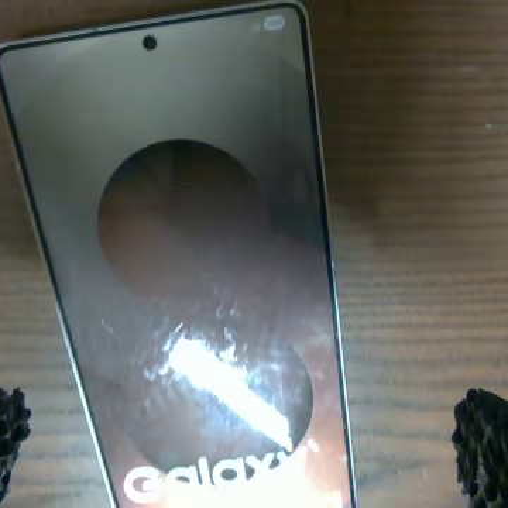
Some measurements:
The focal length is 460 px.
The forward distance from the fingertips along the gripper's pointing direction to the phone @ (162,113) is 4.5 cm.
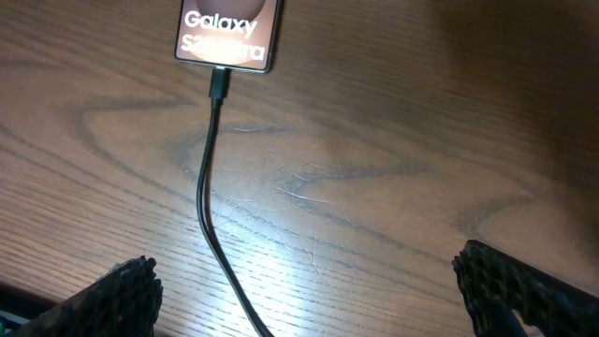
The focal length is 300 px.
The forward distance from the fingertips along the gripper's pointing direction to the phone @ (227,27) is 18.3 cm.
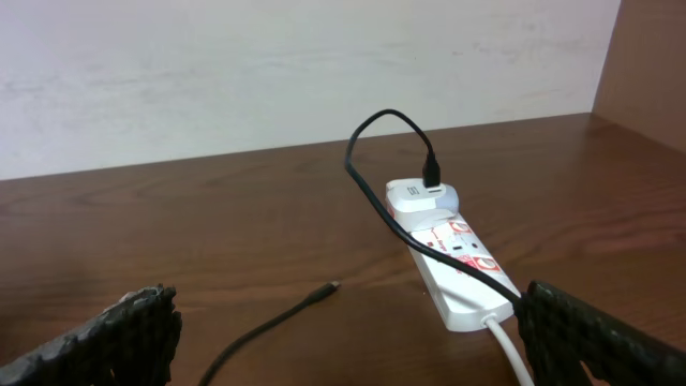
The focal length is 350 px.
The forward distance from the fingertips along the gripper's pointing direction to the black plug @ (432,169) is 24.5 cm.
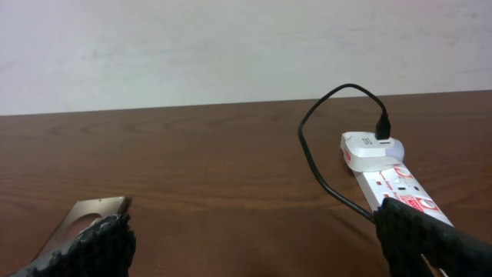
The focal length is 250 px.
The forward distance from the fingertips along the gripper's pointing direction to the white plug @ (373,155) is 20.5 cm.
